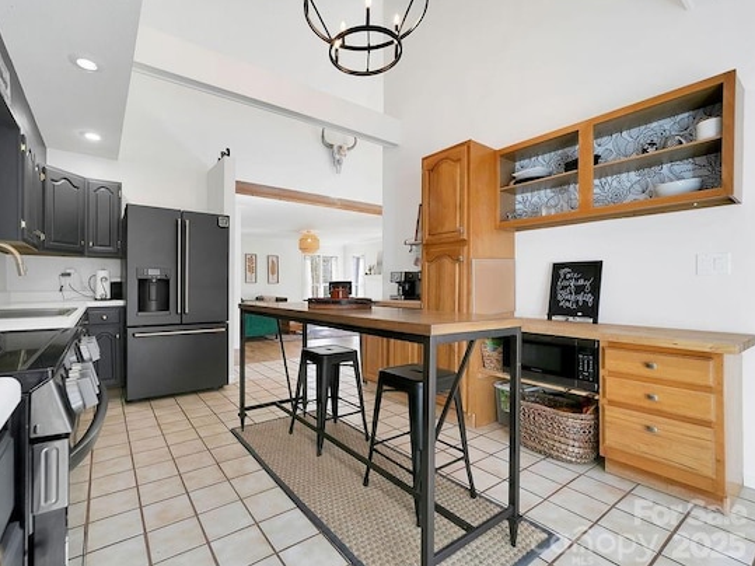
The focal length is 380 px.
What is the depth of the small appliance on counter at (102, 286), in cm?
391.6
